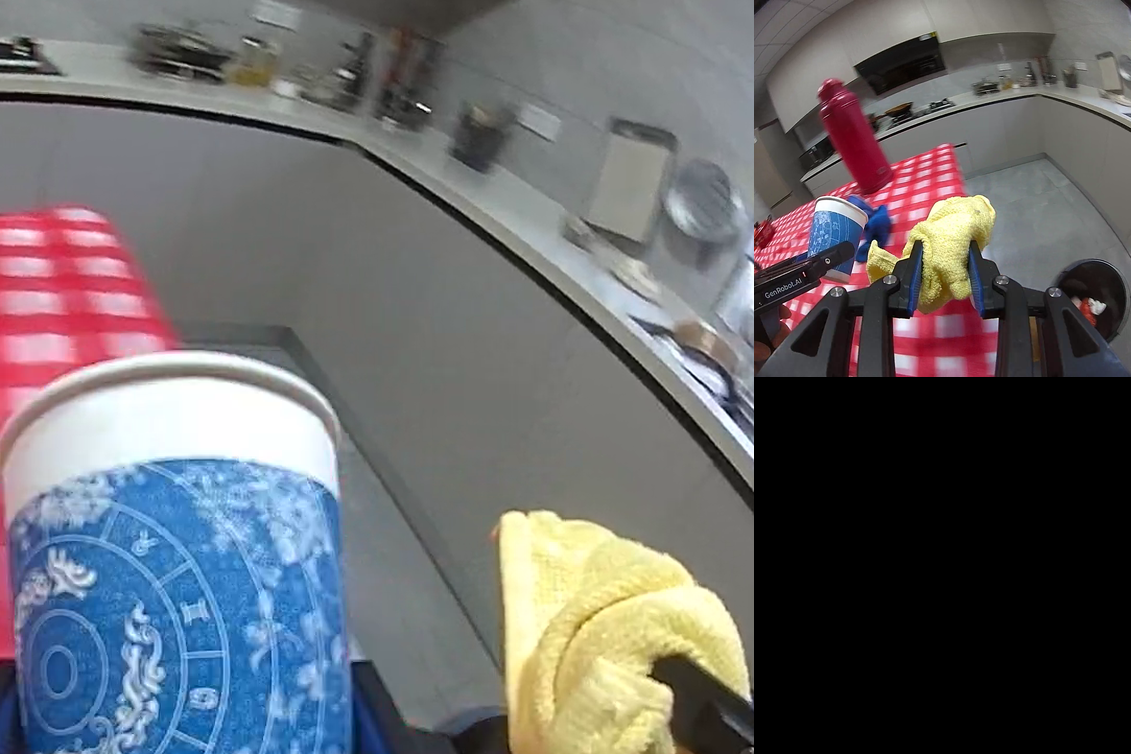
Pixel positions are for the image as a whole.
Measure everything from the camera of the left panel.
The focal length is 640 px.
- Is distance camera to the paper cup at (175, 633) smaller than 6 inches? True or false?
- true
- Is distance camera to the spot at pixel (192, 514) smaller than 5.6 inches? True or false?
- true
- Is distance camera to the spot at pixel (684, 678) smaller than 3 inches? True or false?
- false
